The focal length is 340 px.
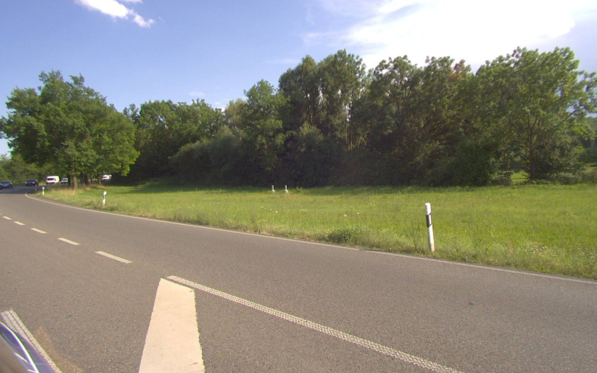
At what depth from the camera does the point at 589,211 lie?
15.5m

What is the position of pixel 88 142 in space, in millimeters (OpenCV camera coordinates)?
(-28766, -5906, 46921)

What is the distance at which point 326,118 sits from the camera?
58658mm

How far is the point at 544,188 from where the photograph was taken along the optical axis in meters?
28.7

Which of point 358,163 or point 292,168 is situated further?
point 292,168

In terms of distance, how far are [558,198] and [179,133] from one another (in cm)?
6567

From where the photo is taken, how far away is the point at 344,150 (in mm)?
45742

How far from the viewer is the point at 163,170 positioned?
75.8 meters

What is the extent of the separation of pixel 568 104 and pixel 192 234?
141 ft

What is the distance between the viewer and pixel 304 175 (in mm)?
46795

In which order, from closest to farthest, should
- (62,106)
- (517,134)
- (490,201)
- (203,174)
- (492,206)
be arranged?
(492,206) → (490,201) → (517,134) → (62,106) → (203,174)

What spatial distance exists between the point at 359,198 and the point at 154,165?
61.4 metres

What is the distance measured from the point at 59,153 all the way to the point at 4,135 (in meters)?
5.68

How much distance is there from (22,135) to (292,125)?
32.9 meters

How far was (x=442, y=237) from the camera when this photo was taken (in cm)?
963

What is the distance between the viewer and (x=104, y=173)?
187 ft

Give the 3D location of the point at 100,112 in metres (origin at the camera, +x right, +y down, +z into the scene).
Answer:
(-25.47, -9.18, 43.88)

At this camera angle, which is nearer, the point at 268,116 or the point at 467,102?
the point at 467,102

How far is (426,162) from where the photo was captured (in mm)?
39886

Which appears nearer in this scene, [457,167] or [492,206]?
[492,206]

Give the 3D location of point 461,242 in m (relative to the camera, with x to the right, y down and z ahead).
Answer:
(4.35, 1.45, 9.21)

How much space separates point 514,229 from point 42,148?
5915cm

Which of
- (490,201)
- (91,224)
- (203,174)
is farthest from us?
(203,174)
